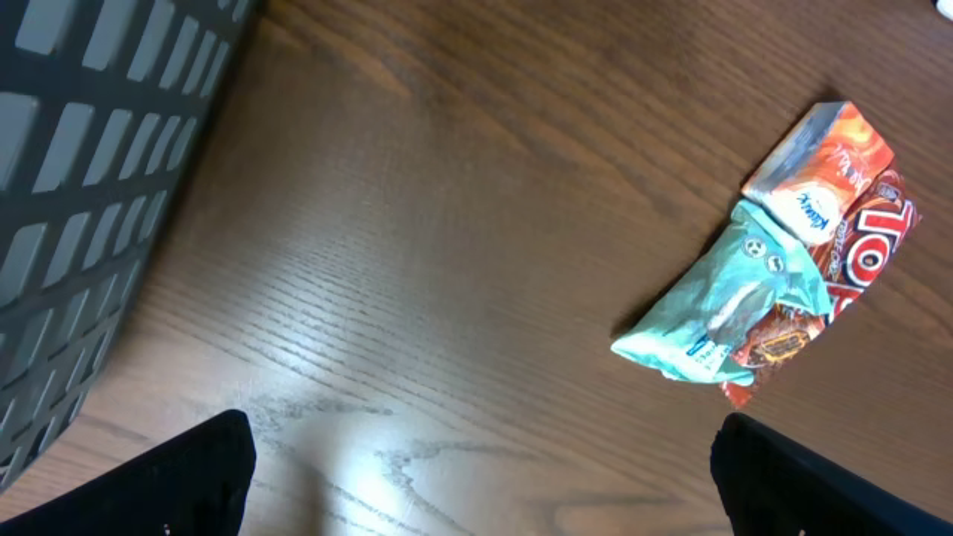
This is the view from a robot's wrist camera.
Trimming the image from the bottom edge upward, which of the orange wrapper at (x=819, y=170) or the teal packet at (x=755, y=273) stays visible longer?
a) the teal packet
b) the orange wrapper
b
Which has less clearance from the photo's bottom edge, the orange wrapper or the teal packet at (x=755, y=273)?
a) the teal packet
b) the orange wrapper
a
